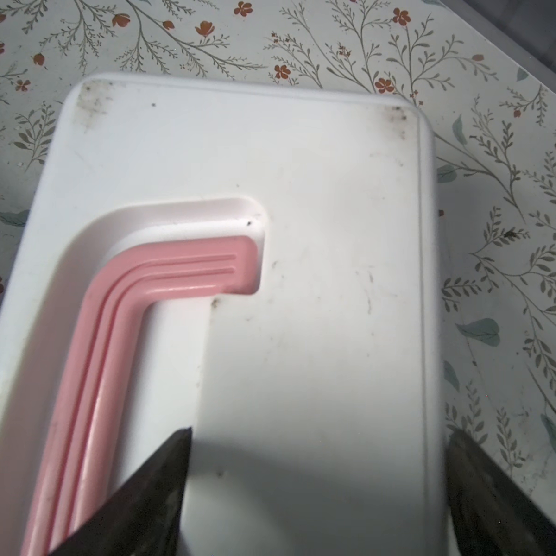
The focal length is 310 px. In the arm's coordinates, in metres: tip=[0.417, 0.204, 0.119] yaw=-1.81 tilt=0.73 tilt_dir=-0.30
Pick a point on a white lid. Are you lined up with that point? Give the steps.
White lid: pixel (325, 217)
Spot straight below the gripper: (316, 449)
Gap right in the image ≈ 0.003 m
Gap up in the image ≈ 0.067 m
Image right, in the arm's axes = (cos(yaw), sin(yaw)) = (cos(-1.81), sin(-1.81)) = (-0.237, -0.972)
Image up, in the arm's axes = (-sin(yaw), cos(yaw)) = (0.972, -0.237)
Move = gap right × image right + gap up × image up = 0.003 × (-0.237, -0.972) + 0.067 × (0.972, -0.237) = (0.064, -0.019) m
Goal = tip + move = (0.417, 0.204) + (0.064, -0.019) = (0.481, 0.185) m
Distance to move = √(0.064² + (-0.019)²) = 0.067 m
Lined up (within 0.02 m)? 0.067 ≥ 0.02, so no
